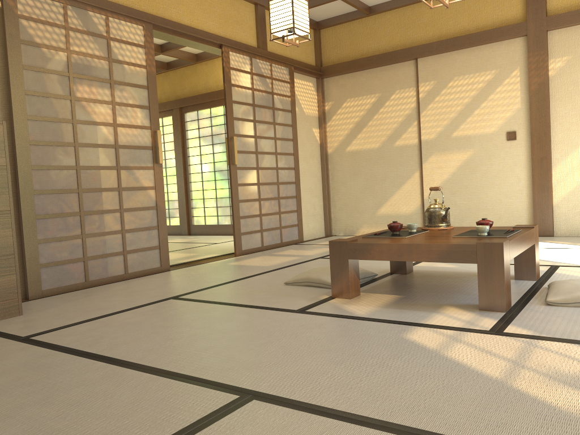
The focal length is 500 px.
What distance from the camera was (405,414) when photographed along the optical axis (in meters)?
1.45

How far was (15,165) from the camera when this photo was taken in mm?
3571

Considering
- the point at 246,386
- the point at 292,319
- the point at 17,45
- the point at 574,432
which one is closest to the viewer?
the point at 574,432

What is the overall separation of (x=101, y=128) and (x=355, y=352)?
3057 mm

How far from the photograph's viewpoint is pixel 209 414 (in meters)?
1.53

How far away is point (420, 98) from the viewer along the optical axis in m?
6.29

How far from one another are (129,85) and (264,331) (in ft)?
9.43

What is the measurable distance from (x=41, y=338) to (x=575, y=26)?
5698mm

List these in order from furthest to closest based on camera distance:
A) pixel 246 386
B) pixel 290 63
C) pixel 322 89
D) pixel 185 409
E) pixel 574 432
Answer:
pixel 322 89 → pixel 290 63 → pixel 246 386 → pixel 185 409 → pixel 574 432

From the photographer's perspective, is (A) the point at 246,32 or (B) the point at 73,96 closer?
(B) the point at 73,96

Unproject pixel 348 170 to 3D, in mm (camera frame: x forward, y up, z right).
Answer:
(6989, 658, 808)

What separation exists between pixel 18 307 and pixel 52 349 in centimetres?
95

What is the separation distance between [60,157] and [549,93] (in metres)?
4.91

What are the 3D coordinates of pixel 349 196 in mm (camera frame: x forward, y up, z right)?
(7003, 296, 833)

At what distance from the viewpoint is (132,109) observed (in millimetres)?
4382

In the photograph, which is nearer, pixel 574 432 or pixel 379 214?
pixel 574 432

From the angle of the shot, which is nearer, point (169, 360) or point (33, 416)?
point (33, 416)

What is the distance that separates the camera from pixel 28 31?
12.0 ft

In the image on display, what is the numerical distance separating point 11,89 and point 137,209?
1.35m

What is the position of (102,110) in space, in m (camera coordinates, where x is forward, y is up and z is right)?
(4.13, 0.88, -1.55)

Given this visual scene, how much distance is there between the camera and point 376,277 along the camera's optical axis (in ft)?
12.0

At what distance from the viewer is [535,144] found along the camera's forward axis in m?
5.52

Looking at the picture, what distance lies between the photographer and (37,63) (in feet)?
12.1
